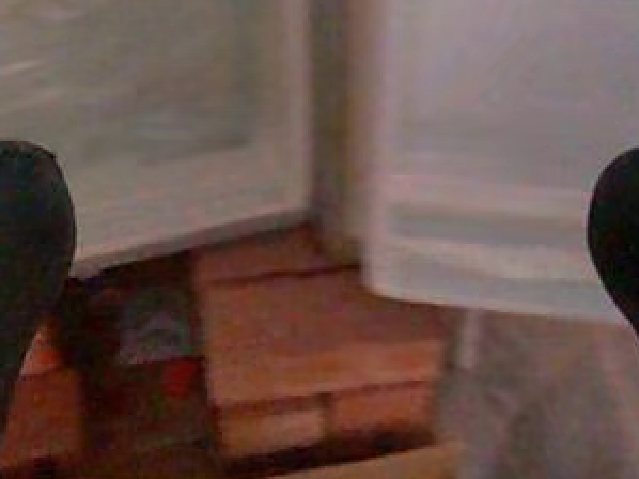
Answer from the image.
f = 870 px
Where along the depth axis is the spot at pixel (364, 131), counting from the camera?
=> 56.7 cm.
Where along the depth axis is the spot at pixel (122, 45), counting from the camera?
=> 73.1 cm.
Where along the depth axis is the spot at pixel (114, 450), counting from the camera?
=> 86.2 cm.
